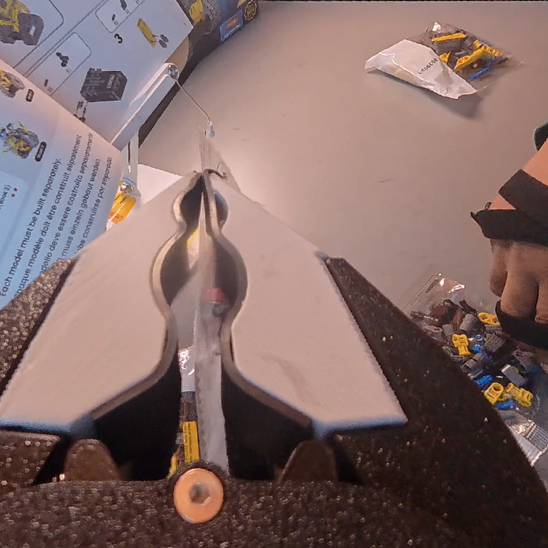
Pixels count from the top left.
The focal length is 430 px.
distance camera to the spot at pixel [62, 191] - 0.221 m
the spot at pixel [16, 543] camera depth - 0.048 m
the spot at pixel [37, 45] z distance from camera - 0.256 m
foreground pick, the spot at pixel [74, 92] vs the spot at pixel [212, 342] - The spot at pixel [212, 342]
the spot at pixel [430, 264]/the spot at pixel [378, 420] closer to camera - The spot at pixel [378, 420]
